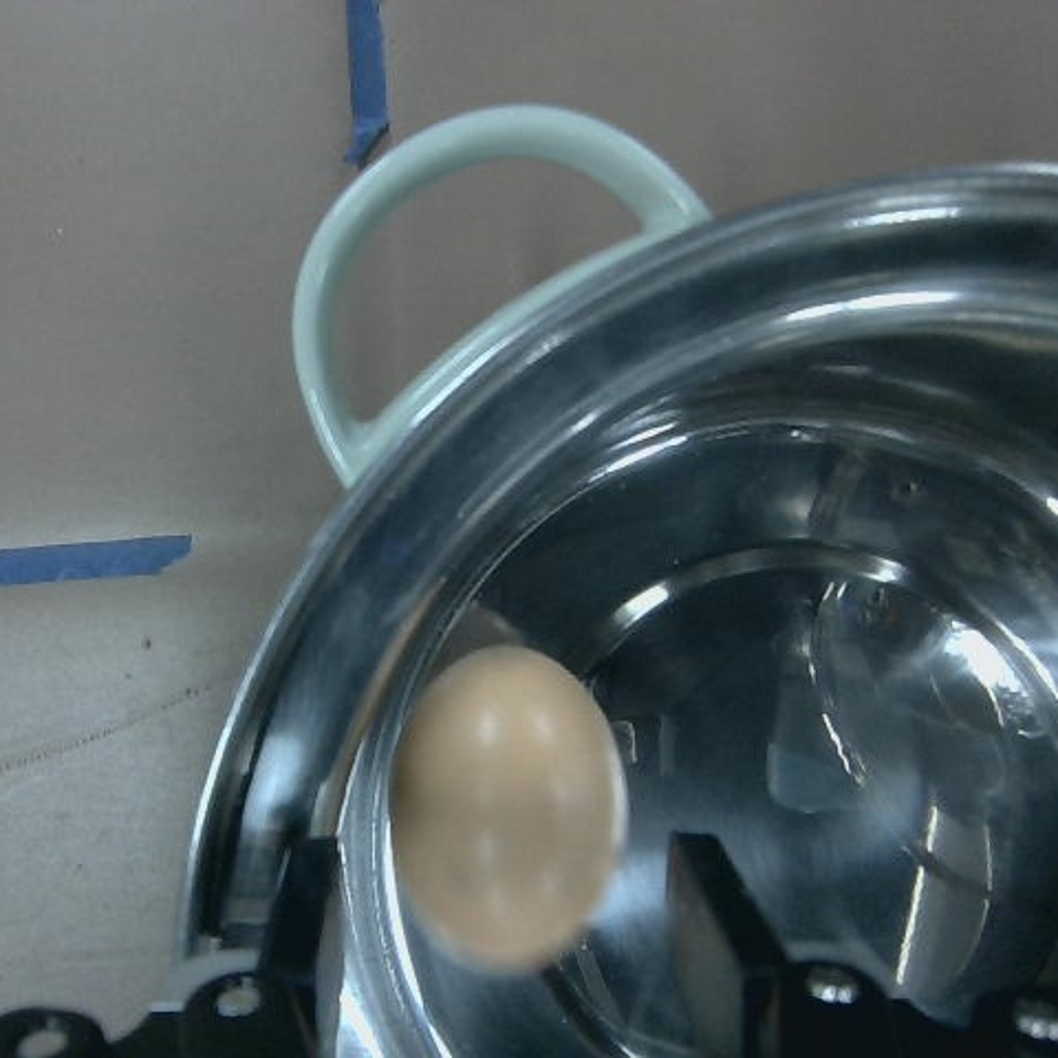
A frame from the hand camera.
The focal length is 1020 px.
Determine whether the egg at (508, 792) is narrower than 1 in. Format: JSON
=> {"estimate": false}
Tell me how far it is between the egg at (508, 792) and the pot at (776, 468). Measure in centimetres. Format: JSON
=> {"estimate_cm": 9.2}
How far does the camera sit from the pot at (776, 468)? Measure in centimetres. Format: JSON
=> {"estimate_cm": 22.3}
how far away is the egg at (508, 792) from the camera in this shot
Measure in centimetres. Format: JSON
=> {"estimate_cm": 19.6}
